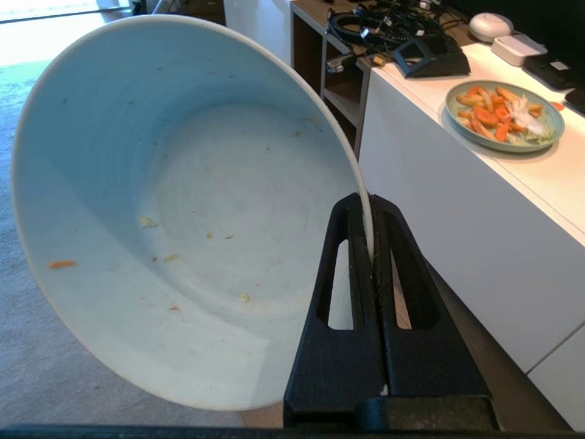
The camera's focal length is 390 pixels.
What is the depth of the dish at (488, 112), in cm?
64.0
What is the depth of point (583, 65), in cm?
80.7
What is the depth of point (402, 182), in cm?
83.4
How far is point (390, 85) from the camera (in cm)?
75.3
